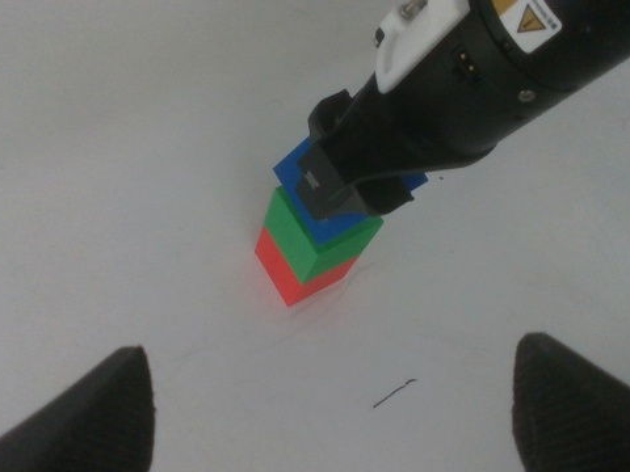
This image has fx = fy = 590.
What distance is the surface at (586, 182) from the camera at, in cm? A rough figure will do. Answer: 54 cm
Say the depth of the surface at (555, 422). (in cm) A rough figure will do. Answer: 10 cm
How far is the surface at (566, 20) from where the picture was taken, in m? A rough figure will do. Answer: 0.18 m
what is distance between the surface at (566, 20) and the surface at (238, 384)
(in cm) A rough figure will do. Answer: 31 cm
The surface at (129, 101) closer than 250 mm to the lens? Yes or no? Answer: No
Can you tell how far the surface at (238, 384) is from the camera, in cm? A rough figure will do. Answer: 40 cm
